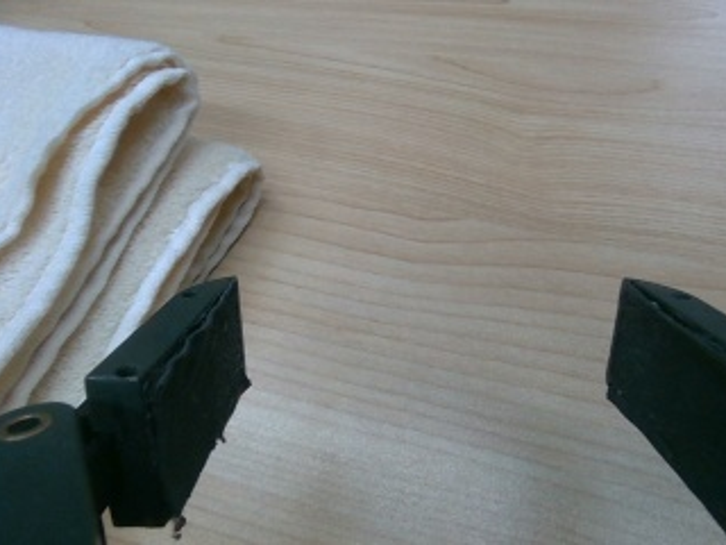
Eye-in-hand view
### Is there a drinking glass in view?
No

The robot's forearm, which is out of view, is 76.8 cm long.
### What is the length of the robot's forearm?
76.8 cm

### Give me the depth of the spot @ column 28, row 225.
13.4 cm

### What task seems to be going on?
Handling or folding fabric

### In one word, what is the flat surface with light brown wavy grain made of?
Wood

